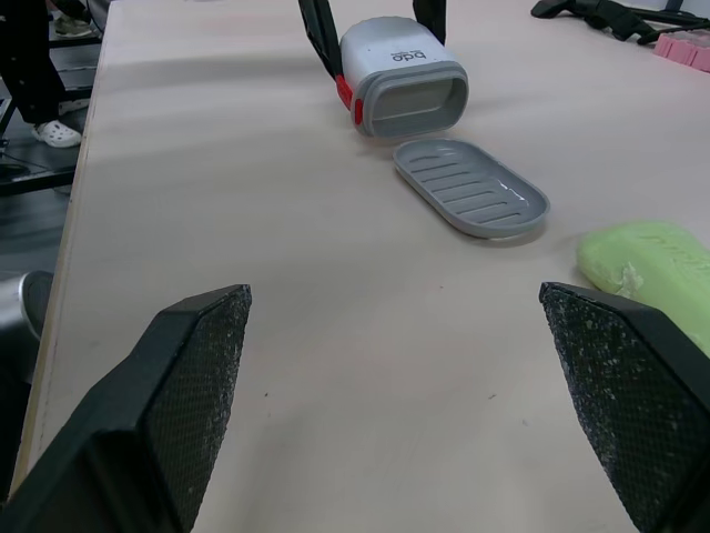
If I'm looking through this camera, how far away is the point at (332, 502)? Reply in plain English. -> It's 106 millimeters away.
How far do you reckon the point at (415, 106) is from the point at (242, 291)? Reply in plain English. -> Around 199 millimeters, point to point.
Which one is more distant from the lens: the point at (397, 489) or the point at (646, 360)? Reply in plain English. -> It's the point at (397, 489).
